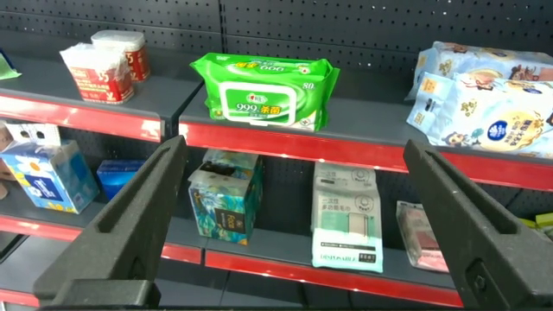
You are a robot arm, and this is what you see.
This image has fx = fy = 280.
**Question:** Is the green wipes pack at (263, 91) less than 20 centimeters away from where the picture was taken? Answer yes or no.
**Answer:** no

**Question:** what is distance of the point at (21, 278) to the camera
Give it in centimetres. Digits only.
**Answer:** 94.7

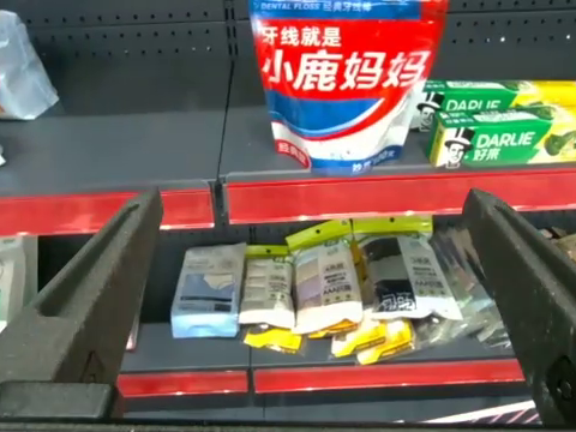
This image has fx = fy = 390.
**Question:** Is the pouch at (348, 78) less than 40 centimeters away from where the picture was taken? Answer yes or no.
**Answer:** yes

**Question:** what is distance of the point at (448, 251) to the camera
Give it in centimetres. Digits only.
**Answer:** 79.6

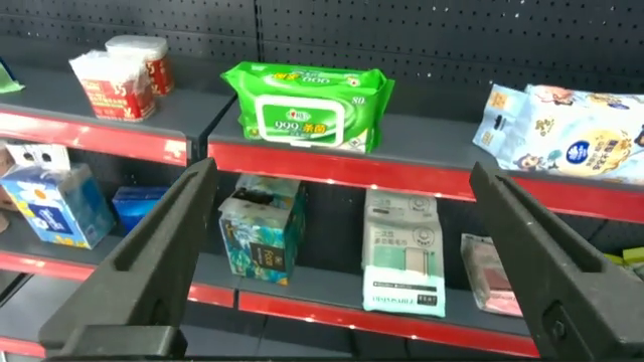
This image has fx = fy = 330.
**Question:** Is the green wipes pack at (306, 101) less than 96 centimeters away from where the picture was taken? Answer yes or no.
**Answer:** yes

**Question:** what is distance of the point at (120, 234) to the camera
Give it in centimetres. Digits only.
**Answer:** 78.8

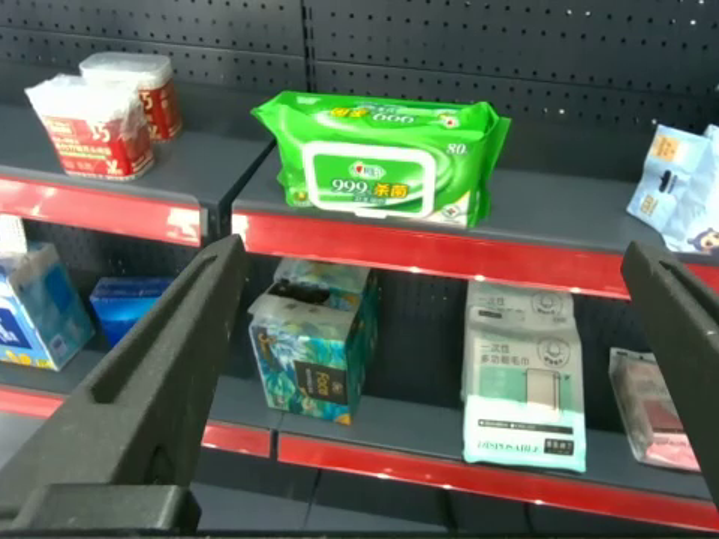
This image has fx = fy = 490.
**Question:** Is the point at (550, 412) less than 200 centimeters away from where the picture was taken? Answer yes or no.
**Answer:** yes

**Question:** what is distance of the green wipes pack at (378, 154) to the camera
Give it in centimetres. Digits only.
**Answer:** 41.1

